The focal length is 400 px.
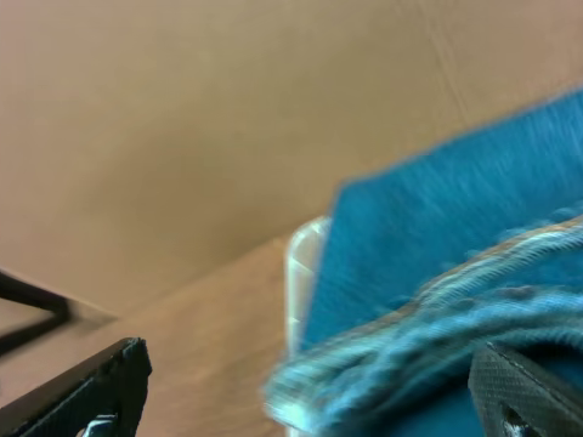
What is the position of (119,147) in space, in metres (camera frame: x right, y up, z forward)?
(-0.193, 0.080, 0.451)

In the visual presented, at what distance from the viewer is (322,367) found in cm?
25.4

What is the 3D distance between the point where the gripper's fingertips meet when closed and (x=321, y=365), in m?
0.172

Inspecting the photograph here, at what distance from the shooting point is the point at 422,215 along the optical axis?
0.948 ft

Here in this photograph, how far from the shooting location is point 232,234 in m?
0.583

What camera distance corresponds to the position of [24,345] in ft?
0.676

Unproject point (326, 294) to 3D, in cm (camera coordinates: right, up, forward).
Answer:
(2.7, -5.7, 29.7)

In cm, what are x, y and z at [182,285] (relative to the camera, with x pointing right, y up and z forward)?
(-18.2, -11.4, 67.2)

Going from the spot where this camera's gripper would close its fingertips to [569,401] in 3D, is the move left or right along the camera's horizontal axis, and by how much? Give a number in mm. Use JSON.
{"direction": "right", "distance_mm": 40}

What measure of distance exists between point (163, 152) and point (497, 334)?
387mm

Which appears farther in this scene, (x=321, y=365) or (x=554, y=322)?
(x=321, y=365)

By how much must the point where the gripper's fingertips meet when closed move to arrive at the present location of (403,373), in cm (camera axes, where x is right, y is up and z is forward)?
(6.2, -5.6, 13.1)

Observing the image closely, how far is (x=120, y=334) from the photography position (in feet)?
2.342

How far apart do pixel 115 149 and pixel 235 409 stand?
0.332 m

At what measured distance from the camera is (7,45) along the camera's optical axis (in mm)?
363

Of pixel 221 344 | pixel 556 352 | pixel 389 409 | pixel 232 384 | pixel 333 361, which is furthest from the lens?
pixel 221 344

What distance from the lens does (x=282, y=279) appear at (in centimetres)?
53.6

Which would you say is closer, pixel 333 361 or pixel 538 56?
pixel 333 361

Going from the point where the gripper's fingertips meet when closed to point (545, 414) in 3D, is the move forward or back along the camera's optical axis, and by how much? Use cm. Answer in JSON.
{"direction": "back", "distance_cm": 3.1}

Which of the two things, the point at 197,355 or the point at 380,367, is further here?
the point at 197,355

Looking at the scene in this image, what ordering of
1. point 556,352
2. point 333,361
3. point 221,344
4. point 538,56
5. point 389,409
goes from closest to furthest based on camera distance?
point 556,352 < point 389,409 < point 333,361 < point 538,56 < point 221,344

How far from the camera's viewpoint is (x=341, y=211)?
321 mm

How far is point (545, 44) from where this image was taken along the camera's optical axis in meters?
0.412

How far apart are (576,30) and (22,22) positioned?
0.543 meters

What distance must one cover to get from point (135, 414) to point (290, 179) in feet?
1.420

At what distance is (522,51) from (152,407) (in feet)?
2.131

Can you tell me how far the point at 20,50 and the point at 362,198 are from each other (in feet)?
1.108
